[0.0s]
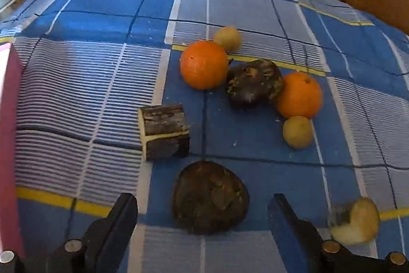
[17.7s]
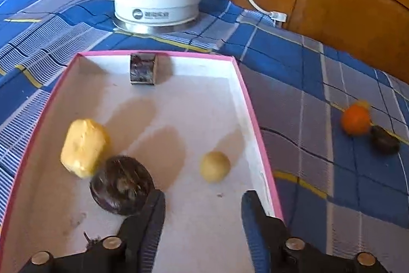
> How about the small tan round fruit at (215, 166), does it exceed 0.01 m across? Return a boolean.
true
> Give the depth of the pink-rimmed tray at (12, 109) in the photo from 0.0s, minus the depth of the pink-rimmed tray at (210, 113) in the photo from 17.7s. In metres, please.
-0.102 m
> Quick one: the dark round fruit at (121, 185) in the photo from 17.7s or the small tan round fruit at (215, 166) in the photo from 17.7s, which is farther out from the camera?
the small tan round fruit
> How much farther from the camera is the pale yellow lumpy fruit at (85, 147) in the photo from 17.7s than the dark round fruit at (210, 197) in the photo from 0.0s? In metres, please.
0.042 m
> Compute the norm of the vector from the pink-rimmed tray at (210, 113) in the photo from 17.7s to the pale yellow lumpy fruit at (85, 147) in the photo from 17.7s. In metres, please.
about 0.128 m
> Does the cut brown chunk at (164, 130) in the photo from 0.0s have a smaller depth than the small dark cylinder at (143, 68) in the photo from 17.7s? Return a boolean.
true
